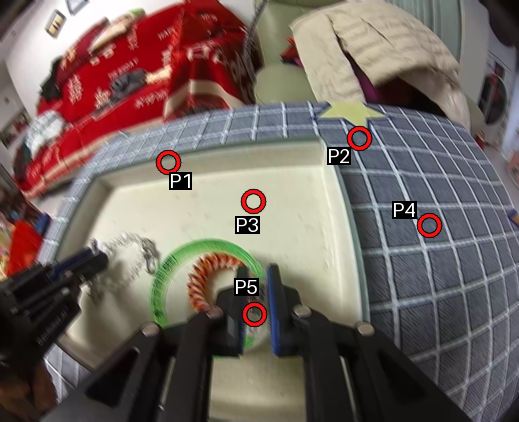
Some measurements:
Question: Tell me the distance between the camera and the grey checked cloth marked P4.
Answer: 5.5 in

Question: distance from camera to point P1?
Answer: 8.0 in

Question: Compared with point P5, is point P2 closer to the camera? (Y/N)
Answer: N

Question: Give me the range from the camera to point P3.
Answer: 7.2 in

